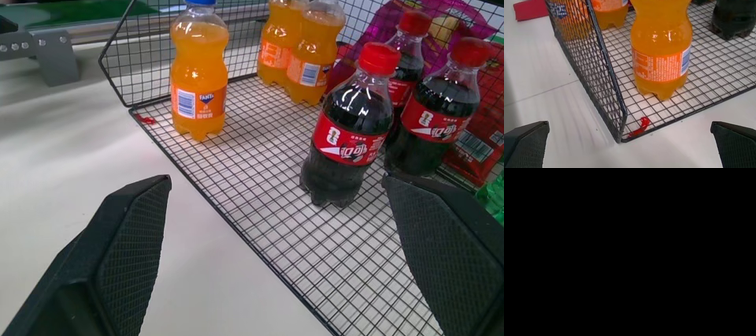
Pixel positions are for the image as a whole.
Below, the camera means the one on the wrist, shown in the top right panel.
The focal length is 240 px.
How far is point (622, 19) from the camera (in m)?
0.392
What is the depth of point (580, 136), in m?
0.266
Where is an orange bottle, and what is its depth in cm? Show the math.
Location: (661, 29)
Opposite edges: (630, 31), (691, 31)
Span in the image = 691 - 630 = 61 px
Actual span ≈ 6.1 cm
Depth = focal length * actual span / span in the image = 240 * 6.1 / 61 = 24.0 cm
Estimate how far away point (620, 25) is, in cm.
39.8
